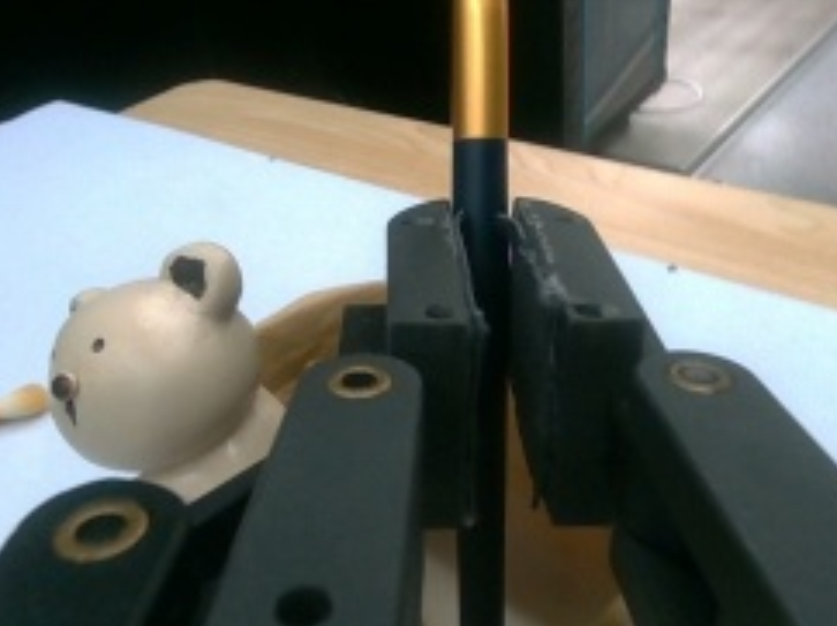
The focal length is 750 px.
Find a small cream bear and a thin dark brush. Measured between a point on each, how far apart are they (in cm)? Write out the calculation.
Small cream bear: at (157, 357), depth ≈ 8.8 cm
Thin dark brush: at (482, 188), depth ≈ 9.3 cm
Offset in the image plane ≈ 4.3 cm
Depth offset = 9.3 - 8.8 = 0.5 cm
Total distance = √(offset in the image plane² + depth offset²) = √(4.3² + 0.5²) = 4.3 cm
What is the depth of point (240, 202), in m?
0.333
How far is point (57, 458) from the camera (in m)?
0.216
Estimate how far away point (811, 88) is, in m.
2.067
